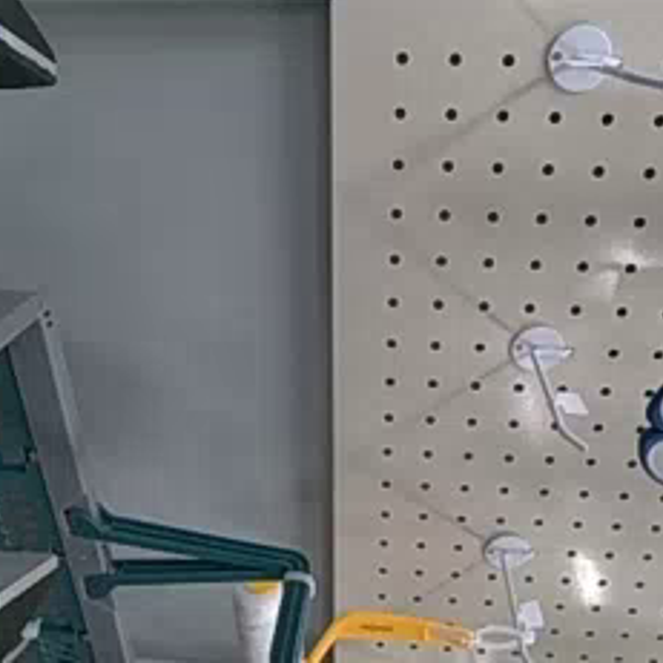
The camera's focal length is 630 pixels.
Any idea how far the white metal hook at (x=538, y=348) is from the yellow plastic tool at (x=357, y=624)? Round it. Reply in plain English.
roughly 22 cm
